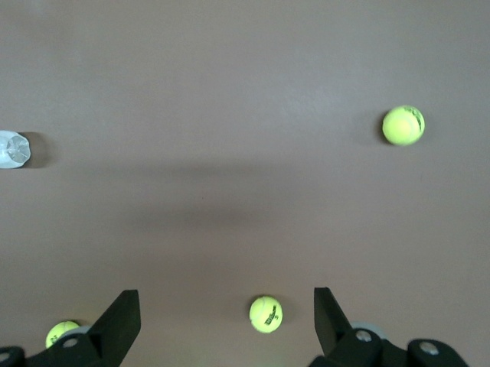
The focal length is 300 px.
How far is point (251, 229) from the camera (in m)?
0.620
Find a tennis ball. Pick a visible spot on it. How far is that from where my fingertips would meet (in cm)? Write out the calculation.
Where the fingertips would meet: pixel (227, 292), depth ≈ 16.4 cm
Tennis ball: pixel (266, 310), depth ≈ 60.1 cm
Ahead = object depth - fingertip depth = 60.1 - 16.4 = 43.7 cm
Right of the fingertips ≈ 5.0 cm
Down from the fingertips ≈ 19.6 cm
Total distance = √(ahead² + right² + down²) = √(43.7² + 5.0² + 19.6²) = 48.2 cm
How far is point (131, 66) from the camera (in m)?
0.575
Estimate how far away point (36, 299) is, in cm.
69.8
